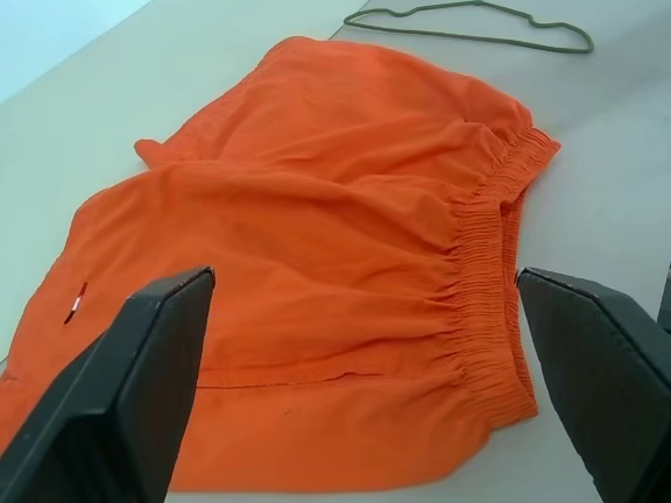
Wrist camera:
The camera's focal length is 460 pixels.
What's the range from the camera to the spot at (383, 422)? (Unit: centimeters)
I'd say 25.9 centimetres.
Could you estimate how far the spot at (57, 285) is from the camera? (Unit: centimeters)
38.0 centimetres.
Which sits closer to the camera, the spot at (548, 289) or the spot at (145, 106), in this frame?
The nearer one is the spot at (548, 289).
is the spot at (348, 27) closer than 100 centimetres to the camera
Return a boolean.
True
